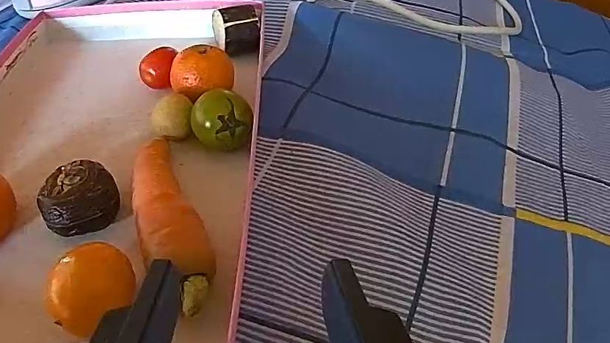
Relative to the green fruit at pixel (220, 116), how far left/right, up/down and forward/back is the blue plaid cloth at pixel (575, 199), using the camera's directions? In cm, please.
Answer: right: 20.0, down: 4.5, back: 1.8
Would the green fruit at pixel (220, 116) be narrow enough for fingers opened to 5.1 cm? Write 1 for yes and 0 for no.
Answer: 1
in this photo, which way does the pink-rimmed tray at pixel (61, 96) have to slide to end up at the green fruit at pixel (220, 116): right or left?
Answer: right
